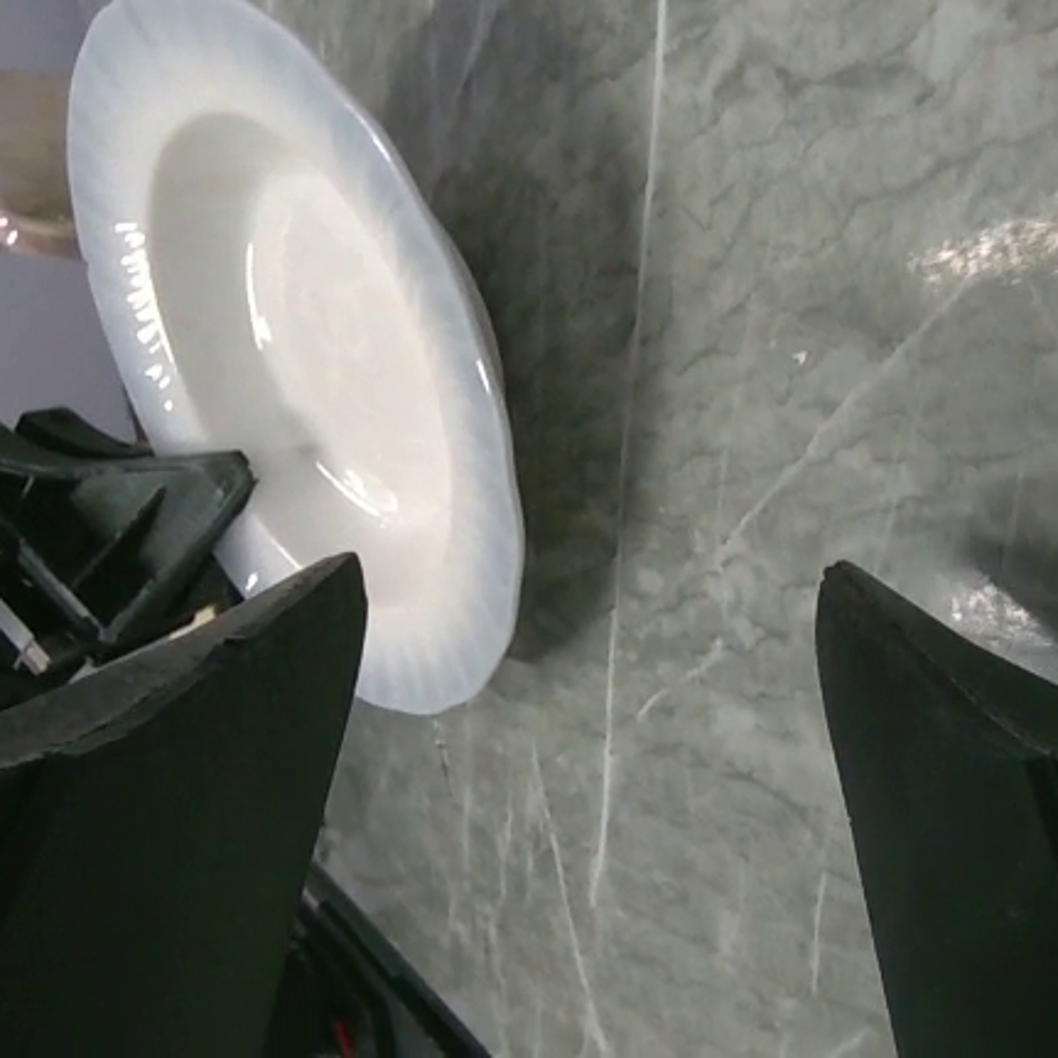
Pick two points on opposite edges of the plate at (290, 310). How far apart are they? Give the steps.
Real size ≈ 19.4 cm
Edges: (108, 5), (489, 672)
Apparent size = sqrt((489 - 108)^2 + (672 - 5)^2) = 768 px
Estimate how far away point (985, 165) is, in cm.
13.6
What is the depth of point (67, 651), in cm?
33.0
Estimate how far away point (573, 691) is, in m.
0.265
